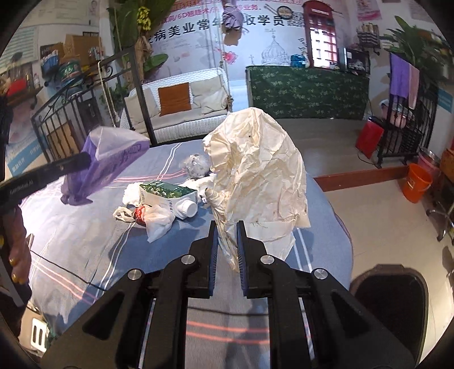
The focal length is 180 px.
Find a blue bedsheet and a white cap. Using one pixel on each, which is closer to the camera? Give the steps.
Blue bedsheet: pixel (94, 250), depth ≈ 25.3 cm
White cap: pixel (188, 208), depth ≈ 28.2 cm
Comparison: 25.3 < 28.2
Answer: blue bedsheet
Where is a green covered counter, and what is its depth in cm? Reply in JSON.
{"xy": [306, 91], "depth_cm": 189.2}
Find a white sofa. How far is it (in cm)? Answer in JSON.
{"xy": [194, 129], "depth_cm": 138.6}
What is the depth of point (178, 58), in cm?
197.2
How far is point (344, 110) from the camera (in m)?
1.97
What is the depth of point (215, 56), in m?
1.99
